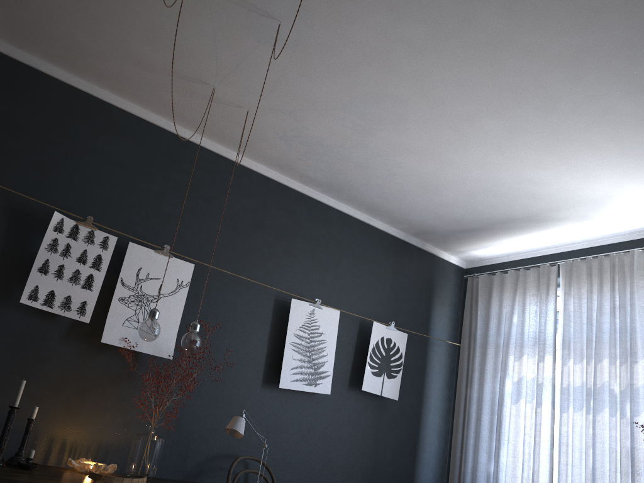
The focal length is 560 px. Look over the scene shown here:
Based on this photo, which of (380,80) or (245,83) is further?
(245,83)

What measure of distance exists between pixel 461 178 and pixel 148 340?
238 cm

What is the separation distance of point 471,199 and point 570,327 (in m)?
1.25

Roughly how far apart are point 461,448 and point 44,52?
168 inches

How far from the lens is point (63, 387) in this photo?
3.24 m

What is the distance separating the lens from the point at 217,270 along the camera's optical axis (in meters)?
3.96

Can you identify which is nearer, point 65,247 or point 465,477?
point 65,247

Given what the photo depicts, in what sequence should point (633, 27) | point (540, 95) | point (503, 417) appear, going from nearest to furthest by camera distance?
point (633, 27), point (540, 95), point (503, 417)

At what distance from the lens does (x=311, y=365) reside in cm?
419

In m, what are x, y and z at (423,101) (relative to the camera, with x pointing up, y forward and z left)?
(0.85, 3.19, -0.58)

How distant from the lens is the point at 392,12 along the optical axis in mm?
2581

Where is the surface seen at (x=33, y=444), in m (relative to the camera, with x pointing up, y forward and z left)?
(-1.08, 3.11, 1.61)

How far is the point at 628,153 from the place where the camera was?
333 cm

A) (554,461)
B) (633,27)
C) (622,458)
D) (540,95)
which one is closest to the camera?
(633,27)

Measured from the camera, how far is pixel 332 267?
459 centimetres

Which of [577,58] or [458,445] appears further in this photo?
[458,445]

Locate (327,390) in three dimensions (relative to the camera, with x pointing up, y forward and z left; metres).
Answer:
(-1.06, 4.24, -0.04)

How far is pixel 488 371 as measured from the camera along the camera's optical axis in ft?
15.7

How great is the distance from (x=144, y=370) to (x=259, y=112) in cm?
180

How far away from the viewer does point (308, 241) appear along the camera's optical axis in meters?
4.48

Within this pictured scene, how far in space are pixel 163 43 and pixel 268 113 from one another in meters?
0.78

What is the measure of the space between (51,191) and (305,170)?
5.79ft

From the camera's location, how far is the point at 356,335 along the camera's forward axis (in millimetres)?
4618
